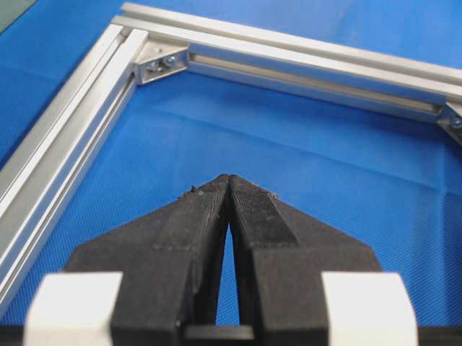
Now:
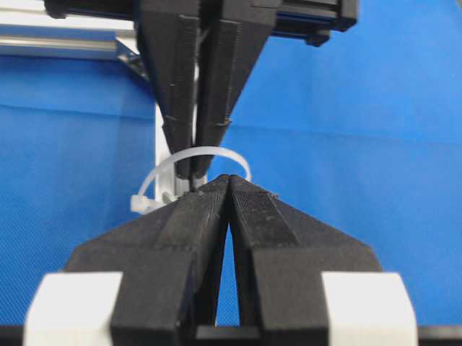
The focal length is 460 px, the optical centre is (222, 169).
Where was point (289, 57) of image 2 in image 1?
out of view
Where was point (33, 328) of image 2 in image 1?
on the gripper
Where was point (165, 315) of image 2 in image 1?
on the gripper
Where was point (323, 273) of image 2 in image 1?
on the gripper
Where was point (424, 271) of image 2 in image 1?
out of view
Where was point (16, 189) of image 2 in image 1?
hidden
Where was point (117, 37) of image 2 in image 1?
[448, 101]
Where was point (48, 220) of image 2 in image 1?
hidden
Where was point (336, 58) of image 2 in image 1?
out of view
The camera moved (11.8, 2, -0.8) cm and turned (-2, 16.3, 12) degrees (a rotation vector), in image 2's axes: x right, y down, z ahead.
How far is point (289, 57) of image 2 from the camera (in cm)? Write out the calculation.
Same point in image 1: out of view, so can't triangulate
Depth: about 37.6 cm
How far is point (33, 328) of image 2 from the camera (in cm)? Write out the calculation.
Same point in image 1: it moves with the camera, so can't triangulate
Depth: about 6.1 cm
